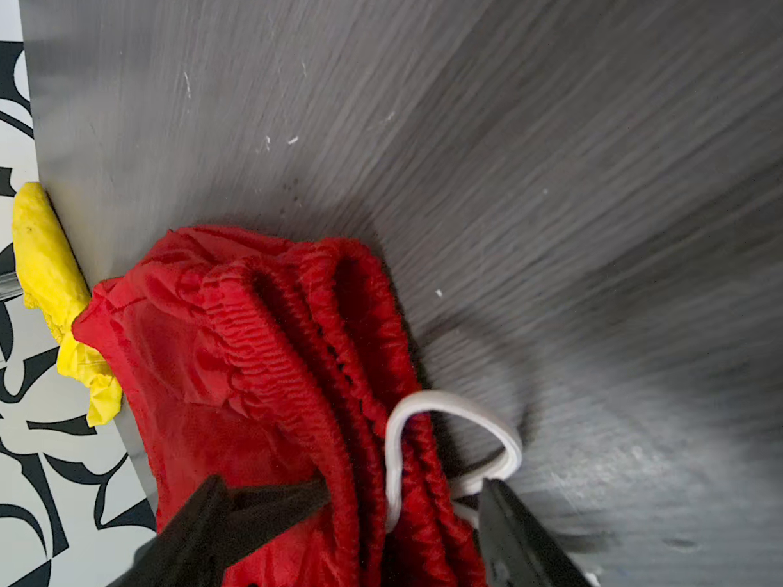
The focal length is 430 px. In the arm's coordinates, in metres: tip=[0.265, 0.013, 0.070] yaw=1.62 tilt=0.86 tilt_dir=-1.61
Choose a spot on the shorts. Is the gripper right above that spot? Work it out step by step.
Shorts: pixel (245, 344)
Where the gripper would land: (497, 378)
Error right in the picture ≈ -0.073 m
Error up in the picture ≈ -0.006 m (as if seen from straight overhead; perspective puts the point's pixel above the landing spot)
Picture right, in the arm's axes = (cos(yaw), sin(yaw)) = (cos(1.62), sin(1.62)) = (-0.049, 0.999)
Picture up, in the arm's axes = (-sin(yaw), cos(yaw)) = (-0.999, -0.049)
Move = error right · picture right + error up · picture up = -0.073 · (-0.049, 0.999) + (-0.006) · (-0.999, -0.049) = (0.010, -0.073) m
New position = tip + move = (0.265, 0.013) + (0.010, -0.073) = (0.275, -0.060) m
Distance to move = √(0.010² + (-0.073)²) = 0.074 m
Lined up (within 0.02 m)? 0.074 ≥ 0.02, so no
